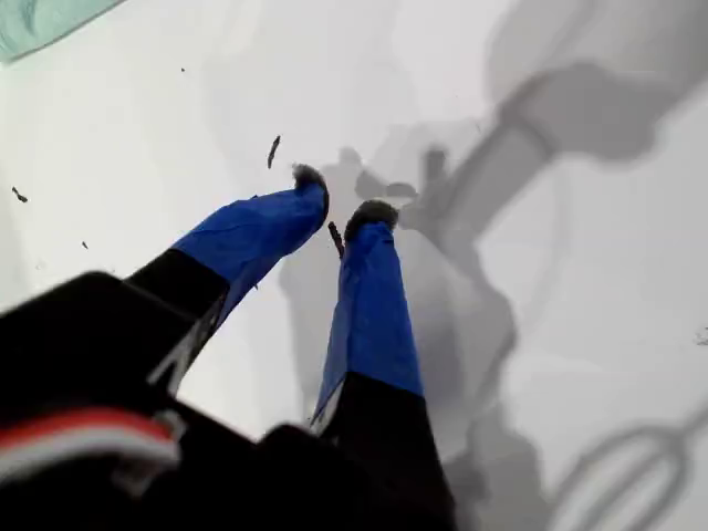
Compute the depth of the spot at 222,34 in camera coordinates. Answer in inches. Roughly 7.6 in.
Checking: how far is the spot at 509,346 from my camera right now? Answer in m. Roughly 0.178 m.
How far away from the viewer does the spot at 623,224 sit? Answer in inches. Roughly 6.1 in.
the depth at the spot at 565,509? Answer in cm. Roughly 18.3 cm.
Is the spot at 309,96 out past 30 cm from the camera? No.
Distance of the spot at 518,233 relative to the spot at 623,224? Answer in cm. Roughly 2.9 cm.
